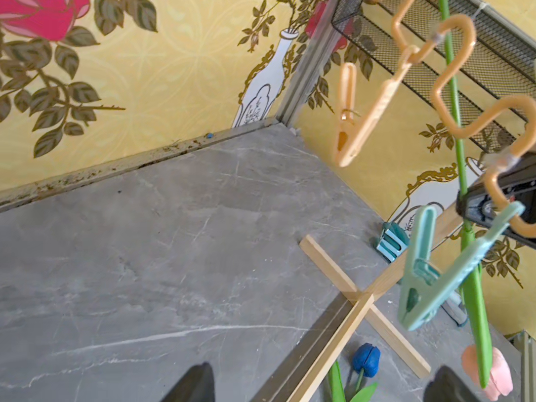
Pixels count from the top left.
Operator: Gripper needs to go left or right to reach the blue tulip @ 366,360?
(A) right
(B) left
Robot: A
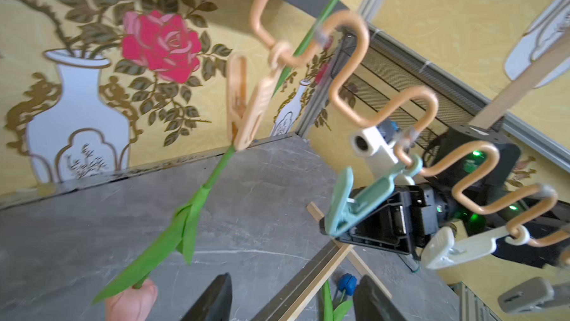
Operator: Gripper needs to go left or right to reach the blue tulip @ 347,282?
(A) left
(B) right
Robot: B
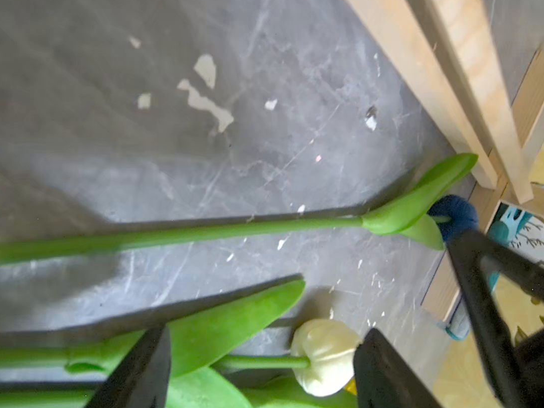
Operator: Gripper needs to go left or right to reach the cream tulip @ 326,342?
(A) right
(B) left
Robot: A
